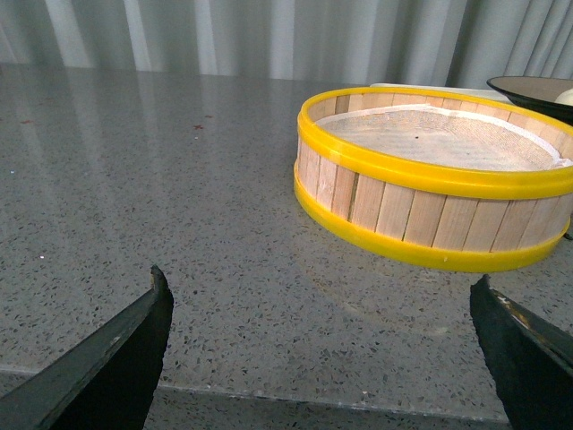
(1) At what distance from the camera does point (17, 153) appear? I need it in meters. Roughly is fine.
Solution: 0.36 m
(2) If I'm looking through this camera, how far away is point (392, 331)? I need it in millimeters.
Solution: 181 mm
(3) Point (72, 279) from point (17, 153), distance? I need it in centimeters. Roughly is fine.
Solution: 24 cm
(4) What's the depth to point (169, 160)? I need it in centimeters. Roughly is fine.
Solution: 35 cm
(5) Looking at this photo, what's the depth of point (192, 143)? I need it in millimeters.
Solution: 399 mm
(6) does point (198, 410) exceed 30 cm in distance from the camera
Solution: no
